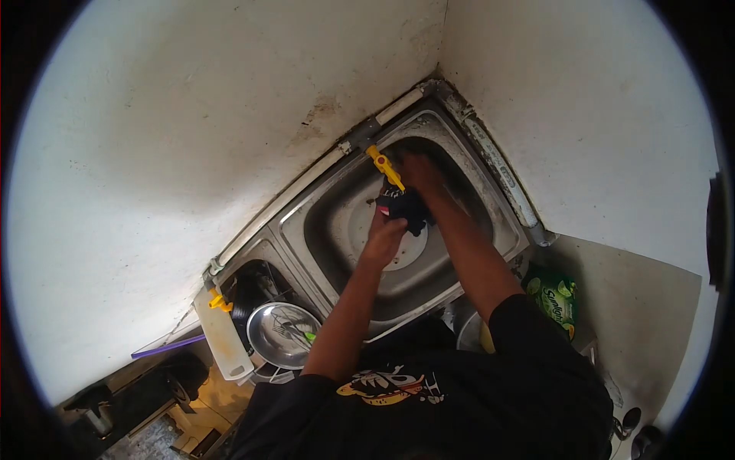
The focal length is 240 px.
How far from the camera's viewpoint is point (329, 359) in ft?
1.103

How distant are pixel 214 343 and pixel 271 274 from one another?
0.317m

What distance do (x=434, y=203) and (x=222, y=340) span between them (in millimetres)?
686

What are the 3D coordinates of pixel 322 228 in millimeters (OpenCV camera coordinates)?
(-120, -12, 623)

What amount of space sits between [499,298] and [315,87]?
0.379 m

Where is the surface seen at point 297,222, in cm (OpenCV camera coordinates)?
(-16.9, -2.6, 55.2)

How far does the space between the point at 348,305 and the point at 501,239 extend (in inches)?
14.54

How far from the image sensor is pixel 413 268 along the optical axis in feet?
2.176

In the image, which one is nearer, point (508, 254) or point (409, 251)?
point (508, 254)

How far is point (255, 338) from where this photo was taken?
564mm

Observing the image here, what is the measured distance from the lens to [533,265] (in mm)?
547

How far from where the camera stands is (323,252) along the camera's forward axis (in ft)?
1.990

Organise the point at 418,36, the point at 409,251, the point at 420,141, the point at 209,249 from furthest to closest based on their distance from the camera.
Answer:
1. the point at 409,251
2. the point at 420,141
3. the point at 209,249
4. the point at 418,36

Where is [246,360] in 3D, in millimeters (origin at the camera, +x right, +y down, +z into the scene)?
(-331, 349, 511)

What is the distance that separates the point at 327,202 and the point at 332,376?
0.433 m

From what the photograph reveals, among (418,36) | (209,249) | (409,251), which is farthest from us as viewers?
(409,251)

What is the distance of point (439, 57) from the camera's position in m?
0.322

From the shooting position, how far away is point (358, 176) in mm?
662

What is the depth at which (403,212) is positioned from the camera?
1.501 ft

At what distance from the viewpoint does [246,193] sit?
0.350m

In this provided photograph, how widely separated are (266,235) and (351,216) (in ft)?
0.785

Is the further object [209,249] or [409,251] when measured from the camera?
[409,251]
